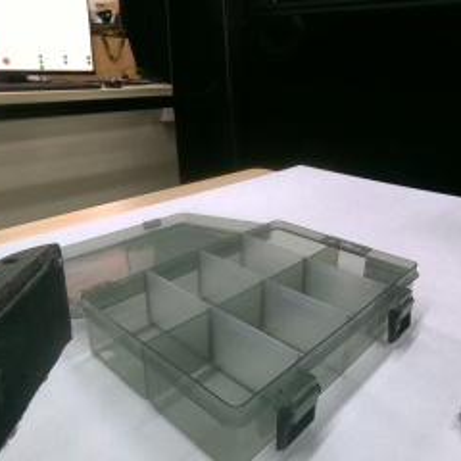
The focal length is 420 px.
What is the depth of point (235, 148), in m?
1.534
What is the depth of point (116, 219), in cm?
48.9
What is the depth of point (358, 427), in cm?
21.5
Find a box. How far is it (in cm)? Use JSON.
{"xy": [246, 306], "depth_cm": 26.7}
